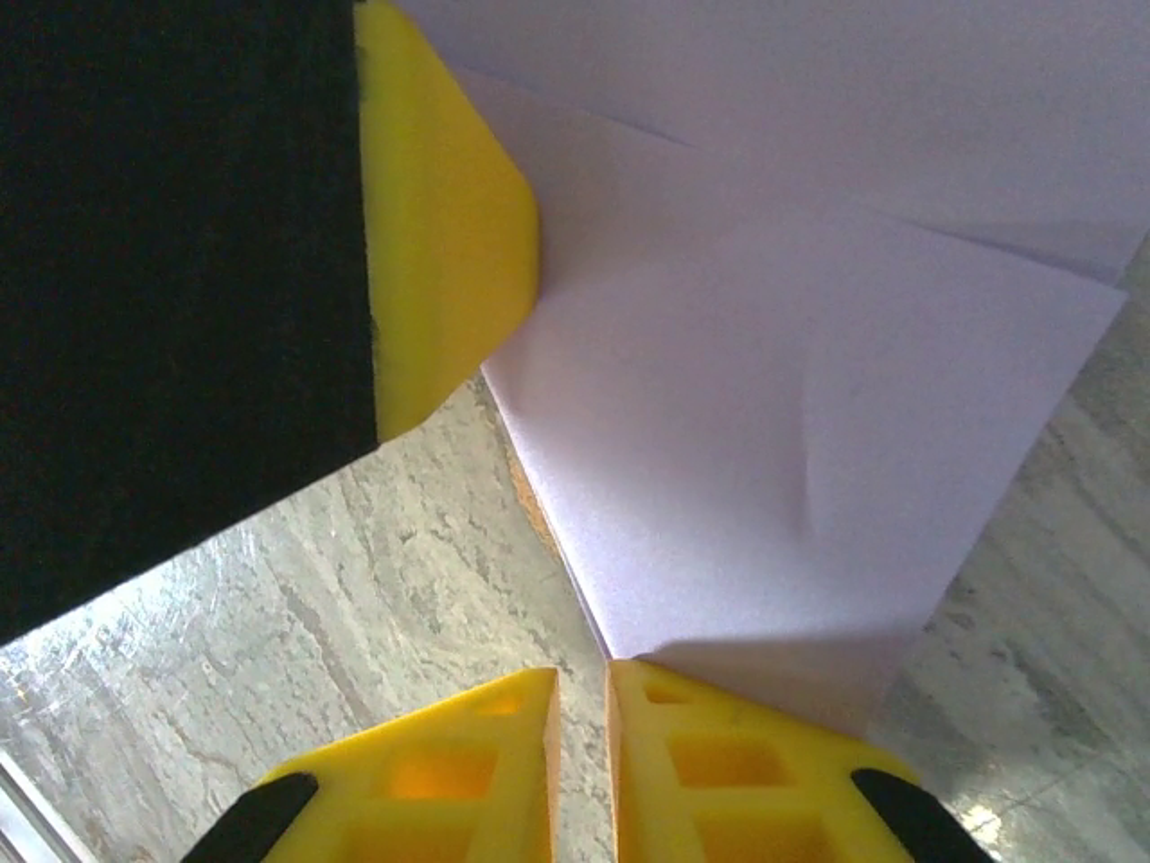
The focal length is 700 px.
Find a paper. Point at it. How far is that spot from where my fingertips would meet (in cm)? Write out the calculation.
Where the fingertips would meet: at (585, 698), depth: about 9.3 cm
Paper: at (840, 232), depth: about 7.5 cm
Forward = object depth - fingertip depth = 7.5 - 9.3 = -1.8 cm
Right of the fingertips: about 2.7 cm
Down from the fingertips: about -5.7 cm
Total distance = sqrt(forward^2 + right^2 + down^2) = sqrt((-1.8)^2 + 2.7^2 + (-5.7)^2) = 6.6 cm
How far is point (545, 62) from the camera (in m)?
0.085
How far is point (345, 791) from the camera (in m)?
0.061
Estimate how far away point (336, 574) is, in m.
0.122
